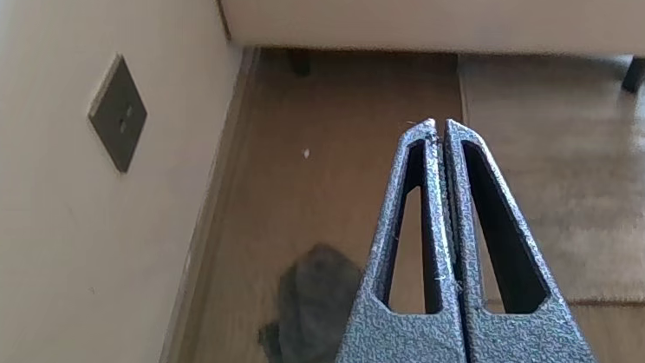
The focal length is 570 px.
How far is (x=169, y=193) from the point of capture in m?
0.729

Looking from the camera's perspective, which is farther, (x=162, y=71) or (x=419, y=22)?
(x=419, y=22)

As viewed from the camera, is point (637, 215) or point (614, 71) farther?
point (614, 71)

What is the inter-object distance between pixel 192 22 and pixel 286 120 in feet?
1.028

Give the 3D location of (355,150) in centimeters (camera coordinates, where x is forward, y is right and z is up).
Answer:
(100.7, 6.1, 5.5)

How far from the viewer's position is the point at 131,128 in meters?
0.608

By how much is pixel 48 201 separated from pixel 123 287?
0.168 meters

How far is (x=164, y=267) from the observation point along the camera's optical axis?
71.8cm

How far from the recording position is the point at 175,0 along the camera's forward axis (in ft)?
2.391

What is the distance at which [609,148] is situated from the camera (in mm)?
958

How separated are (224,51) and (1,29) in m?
0.566

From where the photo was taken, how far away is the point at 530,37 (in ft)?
2.925

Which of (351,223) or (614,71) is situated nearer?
(351,223)

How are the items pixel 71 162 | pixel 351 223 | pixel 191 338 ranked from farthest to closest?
pixel 351 223, pixel 191 338, pixel 71 162

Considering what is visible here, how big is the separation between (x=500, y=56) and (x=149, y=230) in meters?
0.776

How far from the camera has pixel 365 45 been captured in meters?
0.944

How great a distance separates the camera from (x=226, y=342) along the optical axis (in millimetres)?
812

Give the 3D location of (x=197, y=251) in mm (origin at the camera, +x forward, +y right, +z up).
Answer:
(827, -174, -99)

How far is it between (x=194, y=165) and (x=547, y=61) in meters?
0.733

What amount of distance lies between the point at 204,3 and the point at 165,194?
0.300 m

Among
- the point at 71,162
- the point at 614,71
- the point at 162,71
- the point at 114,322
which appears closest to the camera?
the point at 71,162

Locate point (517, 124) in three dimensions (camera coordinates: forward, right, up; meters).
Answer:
(1.007, 0.361, 0.105)

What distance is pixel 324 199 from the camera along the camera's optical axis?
37.37 inches
